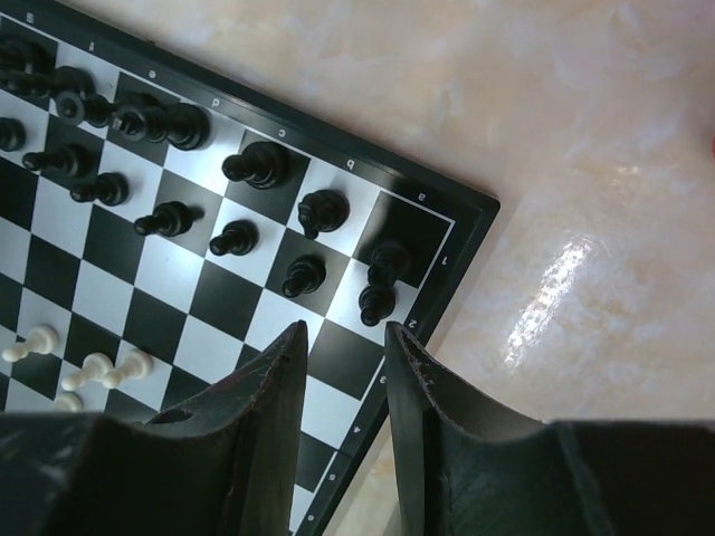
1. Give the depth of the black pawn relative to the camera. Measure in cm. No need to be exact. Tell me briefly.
Around 19 cm.
